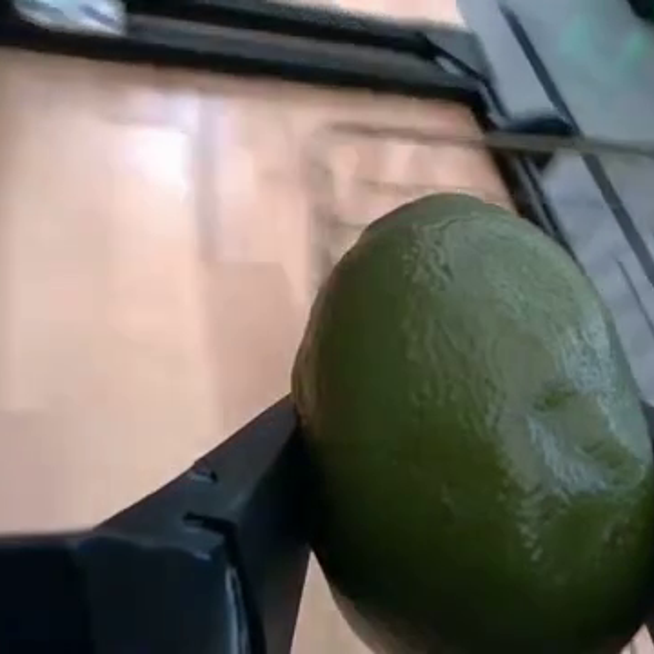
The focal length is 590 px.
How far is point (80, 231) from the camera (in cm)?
32.5
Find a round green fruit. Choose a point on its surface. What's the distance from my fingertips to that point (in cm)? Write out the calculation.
Where the fingertips would meet: pixel (451, 427), depth ≈ 10.9 cm
Round green fruit: pixel (480, 427), depth ≈ 7.2 cm
Ahead = object depth - fingertip depth = 7.2 - 10.9 = -3.7 cm
Right of the fingertips ≈ 0.0 cm
Down from the fingertips ≈ -0.6 cm
Straight-line distance = √(ahead² + right² + down²) = √((-3.7)² + 0.0² + (-0.6)²) = 3.7 cm
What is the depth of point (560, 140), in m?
0.49
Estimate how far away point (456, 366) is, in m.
0.07
